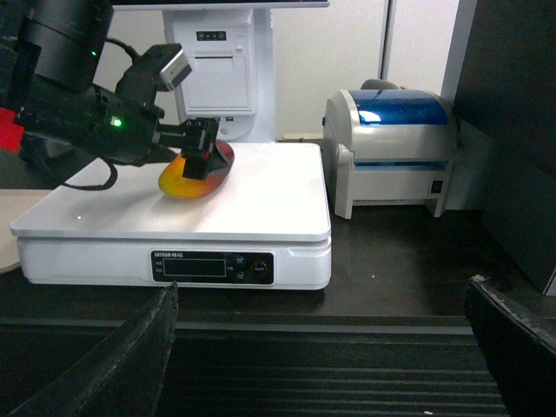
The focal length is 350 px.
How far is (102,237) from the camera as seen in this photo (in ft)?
1.225

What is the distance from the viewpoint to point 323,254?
0.378 m

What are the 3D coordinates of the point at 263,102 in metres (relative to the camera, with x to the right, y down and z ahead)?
(-0.038, -0.208, 0.636)

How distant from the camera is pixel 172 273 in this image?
37.9 centimetres

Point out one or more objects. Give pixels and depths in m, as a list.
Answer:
- mango [184,189]: 0.396 m

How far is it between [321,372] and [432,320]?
0.474ft

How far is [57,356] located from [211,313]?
0.643 feet

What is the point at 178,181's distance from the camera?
15.46 inches

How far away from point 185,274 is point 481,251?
1.286 ft

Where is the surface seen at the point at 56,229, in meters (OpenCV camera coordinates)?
(-0.241, 0.013, 0.373)

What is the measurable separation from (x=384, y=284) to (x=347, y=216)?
0.500 feet

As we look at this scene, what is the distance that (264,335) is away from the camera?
39.8cm

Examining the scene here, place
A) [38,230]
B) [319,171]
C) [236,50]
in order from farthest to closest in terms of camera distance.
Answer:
[236,50] > [319,171] > [38,230]

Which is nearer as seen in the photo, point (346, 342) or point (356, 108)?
point (346, 342)

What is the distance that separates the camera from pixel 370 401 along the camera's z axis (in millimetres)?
450

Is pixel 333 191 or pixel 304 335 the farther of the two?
pixel 333 191

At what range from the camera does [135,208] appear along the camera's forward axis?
411mm

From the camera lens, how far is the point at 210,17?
54.9 centimetres
